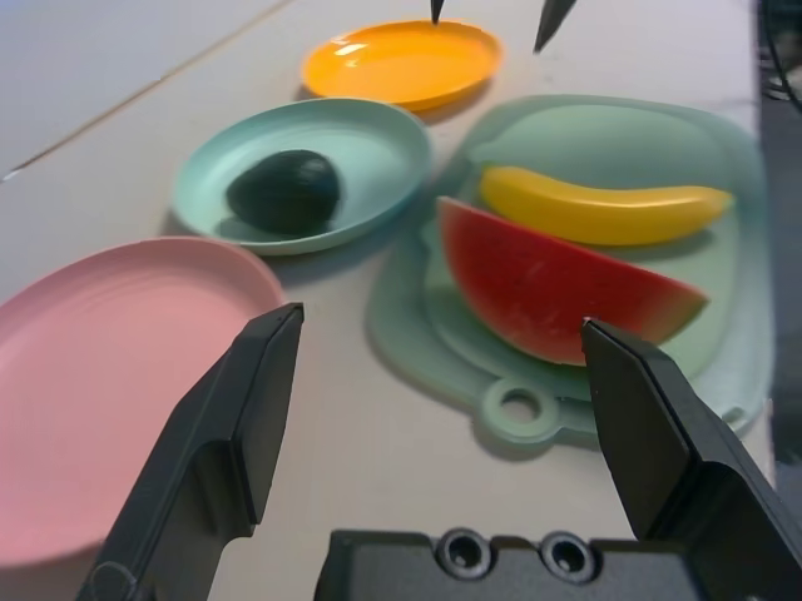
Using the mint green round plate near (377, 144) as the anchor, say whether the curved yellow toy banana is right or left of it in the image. right
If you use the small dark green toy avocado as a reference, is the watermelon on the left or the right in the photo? right
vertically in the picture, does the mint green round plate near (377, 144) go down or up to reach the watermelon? down
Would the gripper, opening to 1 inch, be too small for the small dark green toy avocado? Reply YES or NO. YES
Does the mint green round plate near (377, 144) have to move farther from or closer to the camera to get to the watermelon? closer
